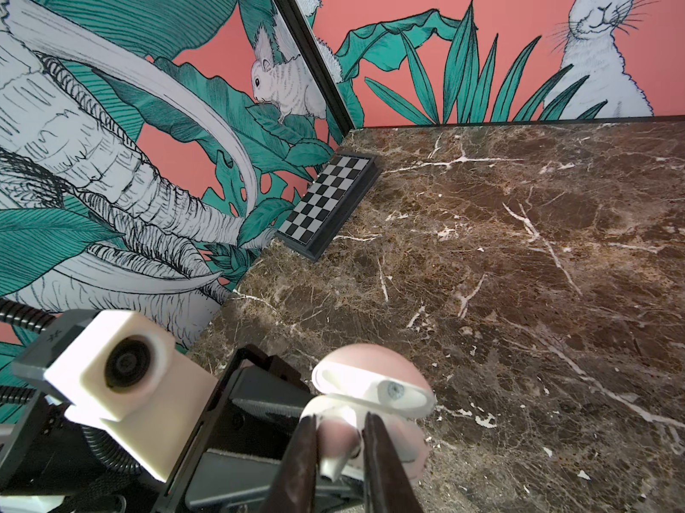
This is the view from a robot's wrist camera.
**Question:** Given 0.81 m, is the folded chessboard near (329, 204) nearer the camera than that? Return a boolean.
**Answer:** true

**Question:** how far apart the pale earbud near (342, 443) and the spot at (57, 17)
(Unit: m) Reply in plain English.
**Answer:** The pale earbud near (342, 443) and the spot at (57, 17) sit about 0.654 m from each other.

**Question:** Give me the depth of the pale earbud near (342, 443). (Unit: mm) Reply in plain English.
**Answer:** From where the picture was taken, the pale earbud near (342, 443) is about 94 mm away.

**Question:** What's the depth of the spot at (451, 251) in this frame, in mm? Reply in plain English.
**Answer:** The estimated depth of the spot at (451, 251) from the camera is 455 mm.

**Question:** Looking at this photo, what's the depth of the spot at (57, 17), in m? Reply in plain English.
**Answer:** The distance from the camera to the spot at (57, 17) is 0.423 m.

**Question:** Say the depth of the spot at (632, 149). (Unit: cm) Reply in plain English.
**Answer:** Seen from the camera, the spot at (632, 149) lies at a depth of 41.0 cm.

